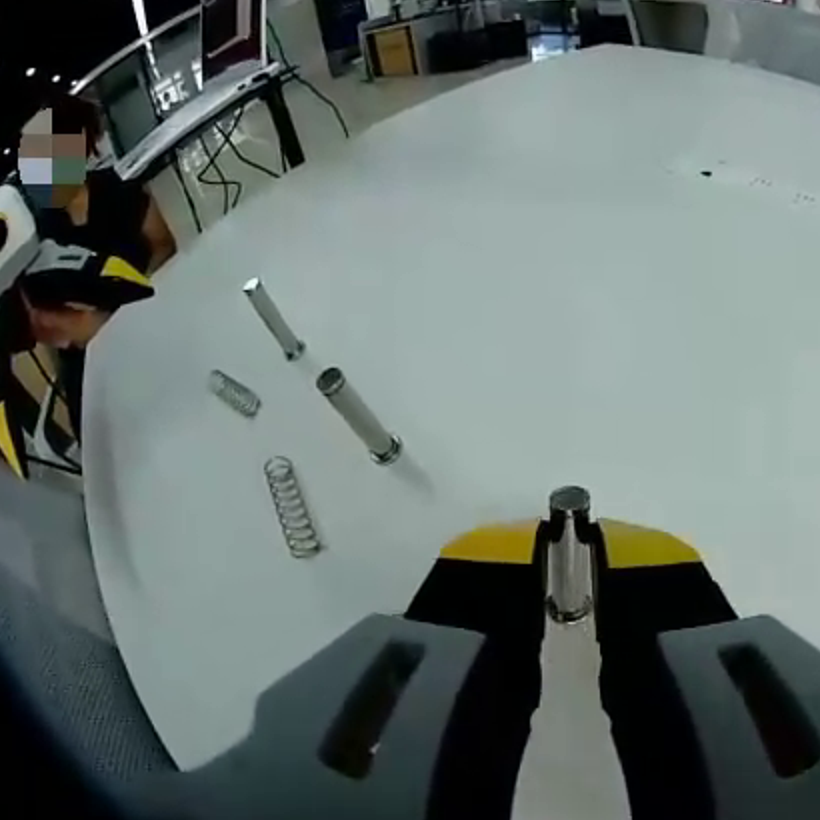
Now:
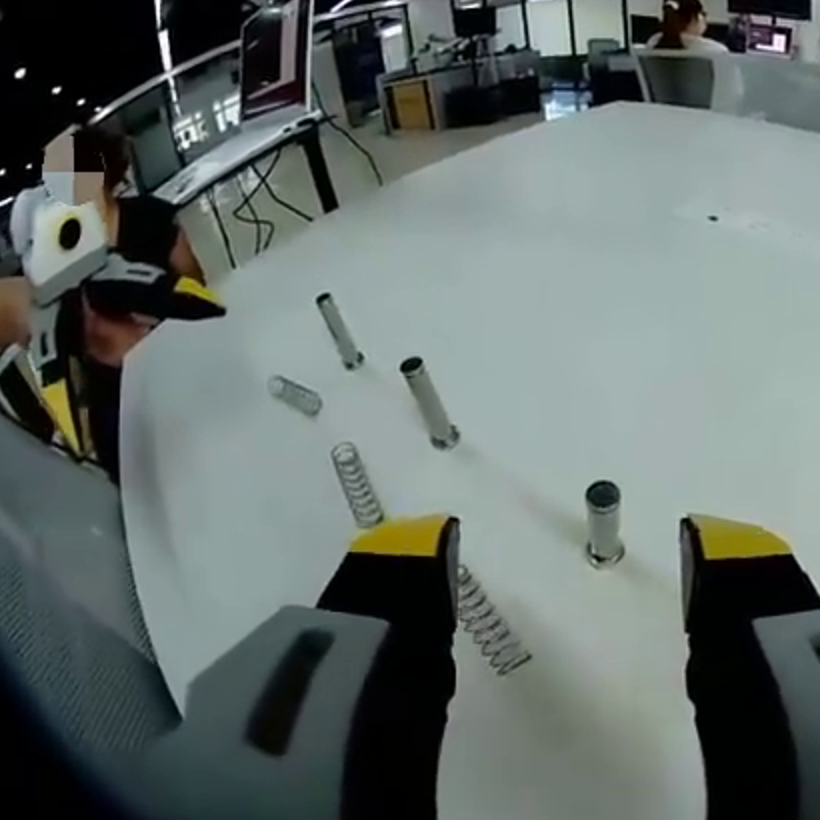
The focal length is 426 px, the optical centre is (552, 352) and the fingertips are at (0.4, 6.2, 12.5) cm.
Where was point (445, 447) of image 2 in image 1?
[385, 460]
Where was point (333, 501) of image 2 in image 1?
[269, 520]
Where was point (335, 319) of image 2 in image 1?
[267, 308]
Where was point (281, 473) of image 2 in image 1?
[220, 486]
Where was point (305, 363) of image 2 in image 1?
[246, 353]
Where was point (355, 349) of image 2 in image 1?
[294, 337]
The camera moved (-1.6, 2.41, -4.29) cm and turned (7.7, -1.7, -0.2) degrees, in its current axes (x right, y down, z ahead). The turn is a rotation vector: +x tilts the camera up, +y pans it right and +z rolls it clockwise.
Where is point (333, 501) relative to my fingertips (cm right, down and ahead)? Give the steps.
Same point in image 1: (269, 520)
Lens distortion: too large to triangulate
Depth ≈ 20.0 cm
Right of the camera ≈ -12.0 cm
Down from the camera ≈ 8.1 cm
From the fingertips = (right, down, depth) − fingertips = (-12.0, 8.1, 20.0) − (0.4, 6.2, 12.5) = (-12.4, 1.9, 7.5) cm
Is that point where the fingertips would close? no
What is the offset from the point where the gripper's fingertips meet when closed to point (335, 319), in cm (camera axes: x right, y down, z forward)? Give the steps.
Same point in image 1: (267, 308)
Lens distortion: too large to triangulate
Depth ≈ 26.3 cm
Right of the camera ≈ -14.9 cm
Down from the camera ≈ -2.3 cm
From the fingertips = (right, down, depth) − fingertips = (-14.9, -2.3, 26.3) − (0.4, 6.2, 12.5) = (-15.3, -8.5, 13.8) cm
Is that point where the fingertips would close? no
